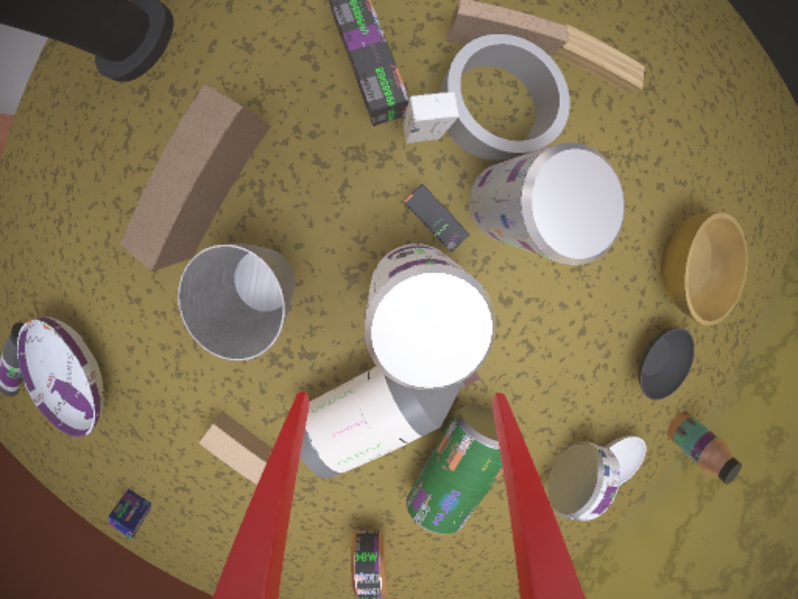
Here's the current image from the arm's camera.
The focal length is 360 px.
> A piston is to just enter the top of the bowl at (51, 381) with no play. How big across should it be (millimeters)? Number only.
138
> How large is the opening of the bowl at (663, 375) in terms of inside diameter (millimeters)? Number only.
80
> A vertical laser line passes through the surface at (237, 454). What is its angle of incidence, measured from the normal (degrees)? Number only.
1
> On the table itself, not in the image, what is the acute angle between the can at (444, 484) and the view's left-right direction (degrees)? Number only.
69
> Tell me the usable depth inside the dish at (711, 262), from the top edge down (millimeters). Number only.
45
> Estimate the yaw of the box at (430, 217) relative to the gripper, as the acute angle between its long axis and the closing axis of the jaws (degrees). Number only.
46
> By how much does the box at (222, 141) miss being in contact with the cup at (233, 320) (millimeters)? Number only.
30
